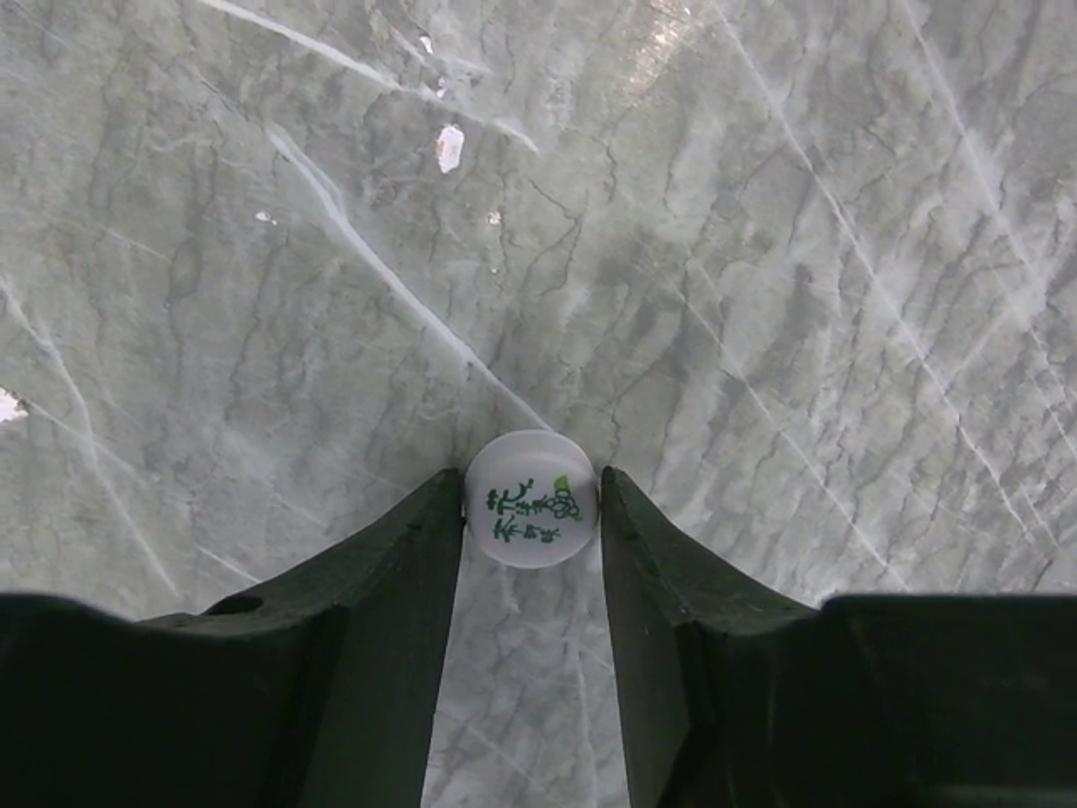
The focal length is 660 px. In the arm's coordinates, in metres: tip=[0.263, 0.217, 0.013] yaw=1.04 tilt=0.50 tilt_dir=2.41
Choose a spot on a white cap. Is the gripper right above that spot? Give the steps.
White cap: at (529, 483)
Spot straight below the gripper: (527, 482)
Offset right in the picture ≈ 0.001 m
Offset up in the picture ≈ 0.003 m
Picture right, in the arm's axes = (cos(yaw), sin(yaw)) = (cos(1.04), sin(1.04)) = (0.506, 0.862)
Picture up, in the arm's axes = (-sin(yaw), cos(yaw)) = (-0.862, 0.506)
Move = offset right × picture right + offset up × picture up = 0.001 × (0.506, 0.862) + 0.003 × (-0.862, 0.506) = (-0.002, 0.002) m
Target = tip + move = (0.263, 0.217) + (-0.002, 0.002) = (0.261, 0.219) m
Distance to move = √((-0.002)² + 0.002²) = 0.003 m
Lined up (within 0.02 m)? 0.003 < 0.02, so yes
